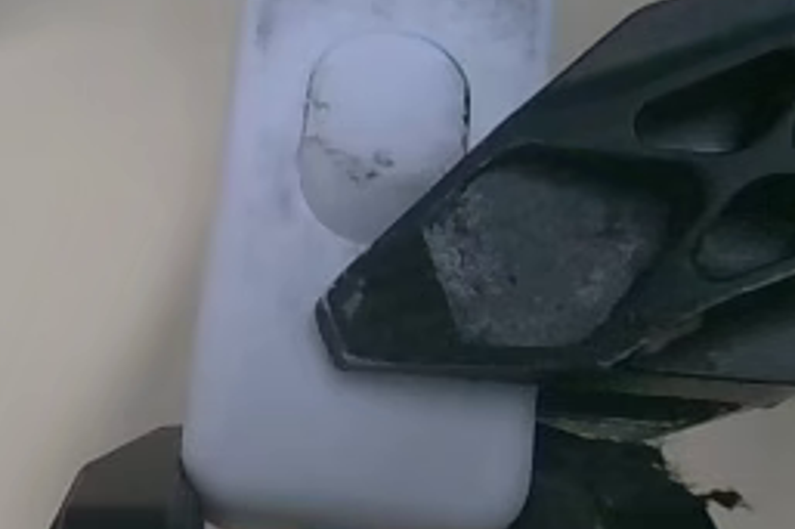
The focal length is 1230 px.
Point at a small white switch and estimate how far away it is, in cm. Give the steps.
Location: (372, 196)
Endpoints: (302, 194), (446, 50)
Size in pixels = √((446 − 302)² + (194 − 50)²) = 204 px
Actual size ≈ 1.5 cm
Distance = focal length × actual size ÷ size in pixels = 1230 × 1.5 ÷ 204 = 9.0 cm
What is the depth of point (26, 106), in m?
0.234
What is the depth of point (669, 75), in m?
0.079
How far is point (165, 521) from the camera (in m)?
0.079
